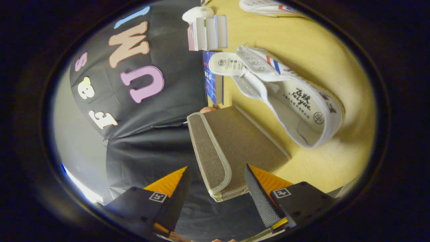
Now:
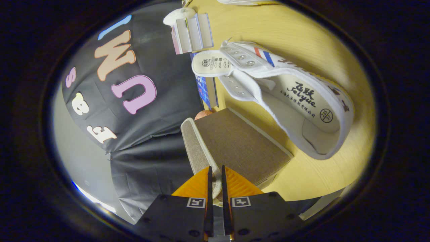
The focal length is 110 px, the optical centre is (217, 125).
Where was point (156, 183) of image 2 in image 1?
[150, 173]
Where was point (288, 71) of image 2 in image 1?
[290, 78]
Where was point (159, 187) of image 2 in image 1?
[153, 178]
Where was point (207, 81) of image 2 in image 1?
[216, 79]
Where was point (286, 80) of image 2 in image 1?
[288, 86]
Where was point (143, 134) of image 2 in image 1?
[144, 124]
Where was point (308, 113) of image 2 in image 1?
[304, 115]
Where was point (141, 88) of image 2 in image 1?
[150, 78]
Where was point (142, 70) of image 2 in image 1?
[153, 61]
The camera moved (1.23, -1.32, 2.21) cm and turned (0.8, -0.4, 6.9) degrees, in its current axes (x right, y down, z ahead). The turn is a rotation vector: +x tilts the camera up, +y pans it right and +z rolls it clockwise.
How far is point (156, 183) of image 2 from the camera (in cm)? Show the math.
In image 1: (150, 173)
Lens distortion: too large to triangulate
Estimated depth ≈ 61.3 cm
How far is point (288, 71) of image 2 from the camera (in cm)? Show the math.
In image 1: (290, 78)
Lens distortion: too large to triangulate
Estimated depth ≈ 6.2 cm
